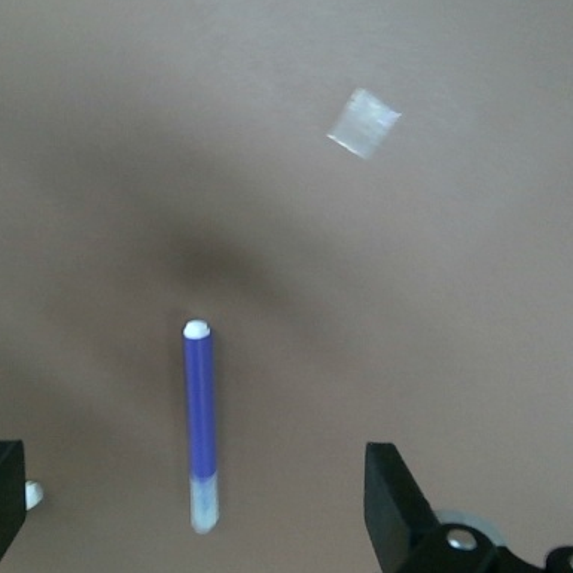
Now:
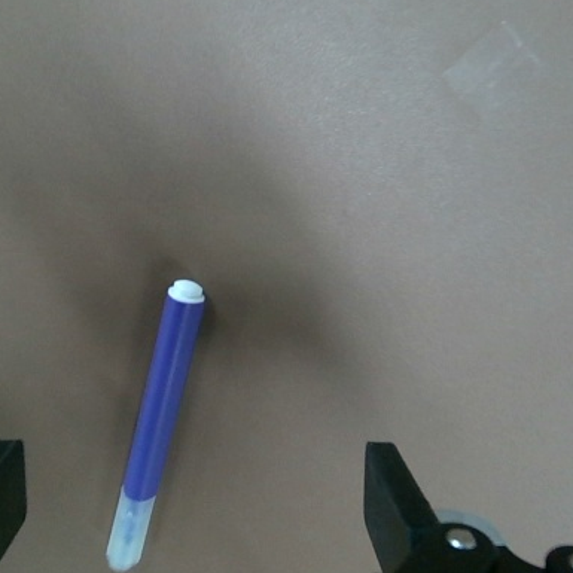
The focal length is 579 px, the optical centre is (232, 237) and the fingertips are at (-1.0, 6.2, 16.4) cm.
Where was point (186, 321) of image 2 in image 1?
[201, 351]
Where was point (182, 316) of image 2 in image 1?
[197, 348]
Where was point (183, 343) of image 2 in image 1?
[204, 365]
